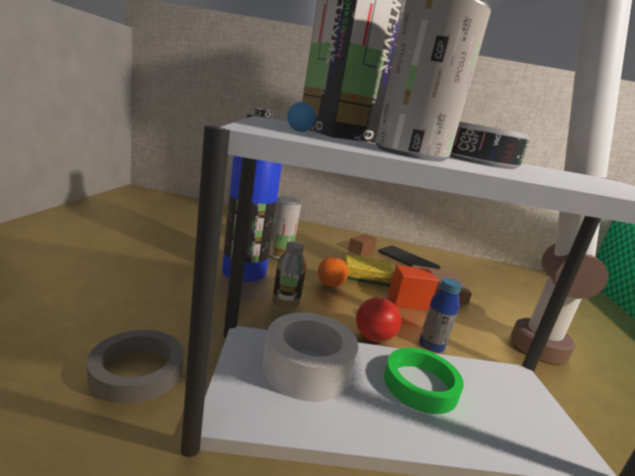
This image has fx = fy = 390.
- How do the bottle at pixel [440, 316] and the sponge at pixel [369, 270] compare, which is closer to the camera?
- the bottle
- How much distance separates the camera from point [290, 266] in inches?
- 25.5 inches
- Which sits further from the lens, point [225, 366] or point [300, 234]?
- point [300, 234]
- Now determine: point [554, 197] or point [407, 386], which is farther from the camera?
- point [407, 386]
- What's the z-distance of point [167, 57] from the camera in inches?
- 42.3 inches
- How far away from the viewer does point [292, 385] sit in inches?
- 17.6 inches
